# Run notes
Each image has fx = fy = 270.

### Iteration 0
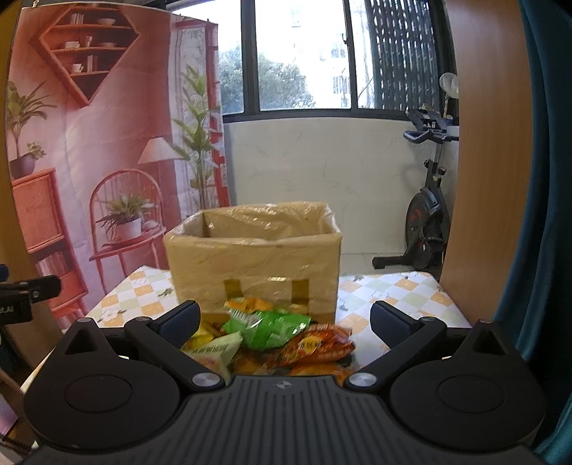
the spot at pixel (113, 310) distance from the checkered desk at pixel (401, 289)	30 inches
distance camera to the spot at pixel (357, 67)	64 inches
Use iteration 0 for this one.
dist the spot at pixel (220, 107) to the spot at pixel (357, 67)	41 inches
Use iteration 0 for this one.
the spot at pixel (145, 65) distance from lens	39 inches

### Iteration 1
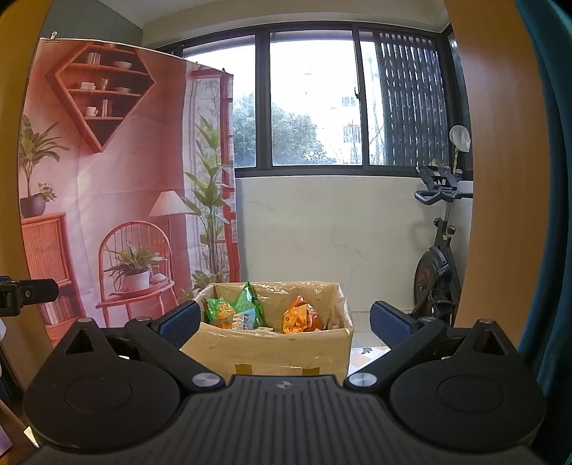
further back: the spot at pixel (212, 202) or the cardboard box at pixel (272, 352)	the spot at pixel (212, 202)
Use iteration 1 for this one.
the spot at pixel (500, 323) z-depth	16 inches
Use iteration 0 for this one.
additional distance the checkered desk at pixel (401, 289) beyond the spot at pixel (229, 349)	11 inches
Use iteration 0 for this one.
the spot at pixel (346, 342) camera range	14 inches
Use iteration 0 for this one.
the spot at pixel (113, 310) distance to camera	23 inches
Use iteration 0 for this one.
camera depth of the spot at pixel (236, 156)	71 inches
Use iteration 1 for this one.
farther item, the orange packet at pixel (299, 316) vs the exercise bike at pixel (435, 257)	the exercise bike
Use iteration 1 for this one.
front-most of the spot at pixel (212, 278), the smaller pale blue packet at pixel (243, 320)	the smaller pale blue packet at pixel (243, 320)
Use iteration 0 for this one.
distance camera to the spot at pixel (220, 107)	58 inches
